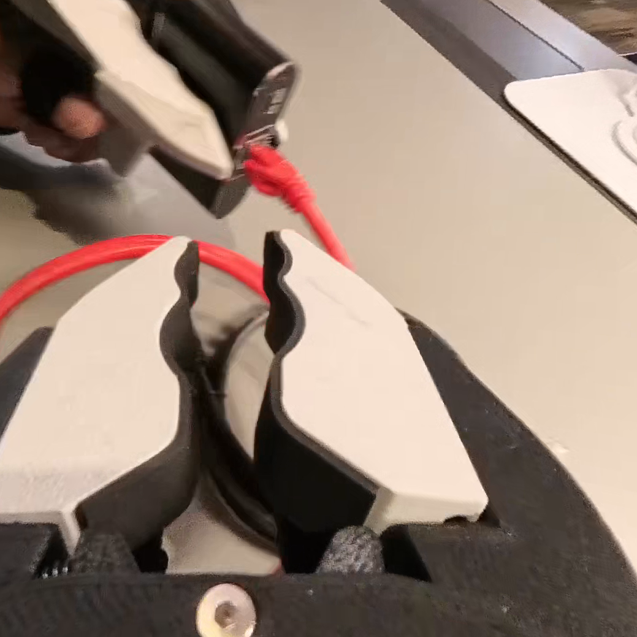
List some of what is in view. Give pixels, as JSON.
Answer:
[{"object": "red cord", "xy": [291, 189]}]

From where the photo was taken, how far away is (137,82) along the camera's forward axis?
0.516ft

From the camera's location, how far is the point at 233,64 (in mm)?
157

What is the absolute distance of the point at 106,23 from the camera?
0.161m

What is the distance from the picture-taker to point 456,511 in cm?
7.0

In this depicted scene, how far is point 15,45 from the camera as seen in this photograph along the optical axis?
173mm

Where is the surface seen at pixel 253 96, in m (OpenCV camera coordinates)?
(-0.024, -0.075, 0.159)

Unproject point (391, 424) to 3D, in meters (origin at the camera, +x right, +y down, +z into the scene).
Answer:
(0.009, 0.015, 0.080)

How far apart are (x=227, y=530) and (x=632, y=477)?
0.183m

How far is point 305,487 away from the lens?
0.073 metres

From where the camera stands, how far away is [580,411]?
27.0 centimetres

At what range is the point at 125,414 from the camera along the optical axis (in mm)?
74
